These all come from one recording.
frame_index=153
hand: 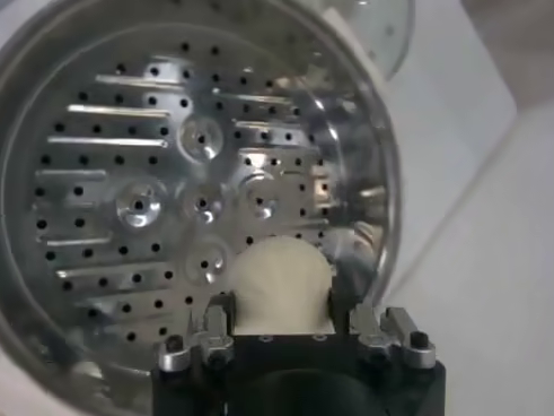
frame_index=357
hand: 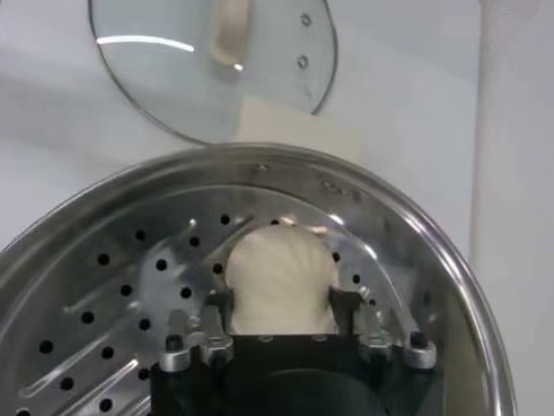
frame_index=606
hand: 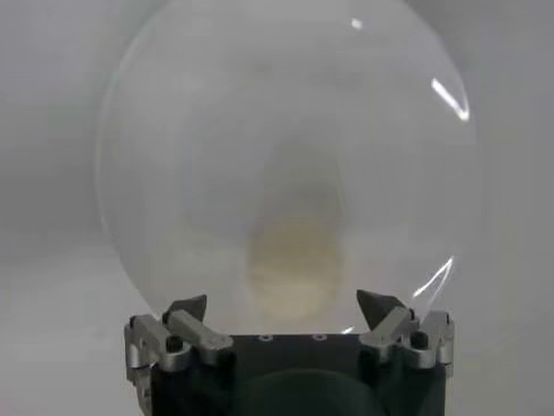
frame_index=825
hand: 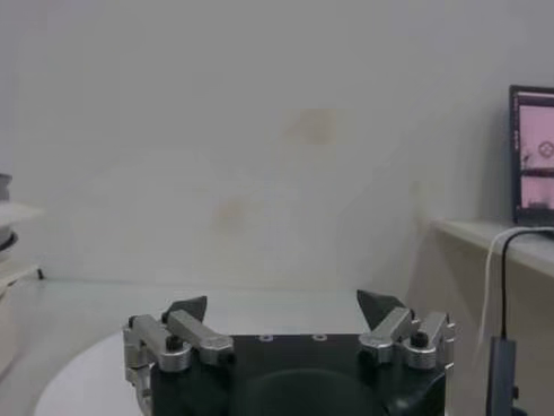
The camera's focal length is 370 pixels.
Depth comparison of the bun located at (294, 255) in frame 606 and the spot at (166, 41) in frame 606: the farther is the bun located at (294, 255) in frame 606.
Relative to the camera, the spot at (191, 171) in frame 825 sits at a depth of 27.7 inches.
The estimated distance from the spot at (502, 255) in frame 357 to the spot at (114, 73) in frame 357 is 20.2 inches.
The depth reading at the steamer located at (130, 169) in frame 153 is 11.1 inches.
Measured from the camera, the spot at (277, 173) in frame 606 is 11.9 inches away.
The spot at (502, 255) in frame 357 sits 19.2 inches from the camera.
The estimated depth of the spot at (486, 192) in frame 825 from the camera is 28.9 inches.
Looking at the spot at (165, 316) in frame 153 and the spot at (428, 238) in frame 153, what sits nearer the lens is the spot at (165, 316) in frame 153.
